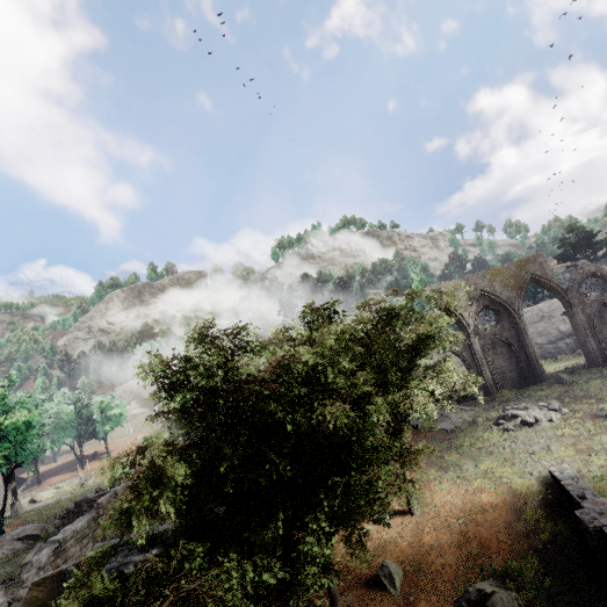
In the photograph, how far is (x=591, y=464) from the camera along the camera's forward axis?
1526cm

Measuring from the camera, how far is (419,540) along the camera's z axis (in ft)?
46.2

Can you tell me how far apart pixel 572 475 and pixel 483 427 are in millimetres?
8658

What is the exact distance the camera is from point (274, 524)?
7.92 metres

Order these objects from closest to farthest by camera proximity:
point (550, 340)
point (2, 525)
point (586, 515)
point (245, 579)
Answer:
1. point (245, 579)
2. point (586, 515)
3. point (2, 525)
4. point (550, 340)

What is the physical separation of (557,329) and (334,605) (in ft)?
133

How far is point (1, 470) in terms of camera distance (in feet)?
88.4

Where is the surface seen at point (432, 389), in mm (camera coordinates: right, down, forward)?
(6030, 4046, 16901)

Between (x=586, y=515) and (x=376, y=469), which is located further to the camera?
(x=586, y=515)

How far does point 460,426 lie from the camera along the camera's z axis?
23.4 meters

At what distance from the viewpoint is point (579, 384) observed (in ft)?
79.6

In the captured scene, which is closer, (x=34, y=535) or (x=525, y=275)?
(x=34, y=535)

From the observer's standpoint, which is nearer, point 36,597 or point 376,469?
point 376,469

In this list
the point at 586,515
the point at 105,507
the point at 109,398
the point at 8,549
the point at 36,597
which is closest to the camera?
the point at 586,515

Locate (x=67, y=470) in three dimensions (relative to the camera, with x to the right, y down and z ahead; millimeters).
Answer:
(-36055, 25869, 57755)

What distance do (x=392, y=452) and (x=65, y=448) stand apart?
8690 centimetres

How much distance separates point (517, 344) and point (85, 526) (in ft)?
102

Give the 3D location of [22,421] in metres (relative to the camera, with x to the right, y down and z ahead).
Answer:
(-20.38, 8.72, 27.66)

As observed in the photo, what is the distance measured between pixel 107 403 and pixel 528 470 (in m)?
60.8

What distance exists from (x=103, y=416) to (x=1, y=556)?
3915cm

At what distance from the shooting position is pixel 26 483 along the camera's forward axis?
53.6 meters

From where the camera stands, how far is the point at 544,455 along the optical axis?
56.3ft

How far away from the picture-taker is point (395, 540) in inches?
570
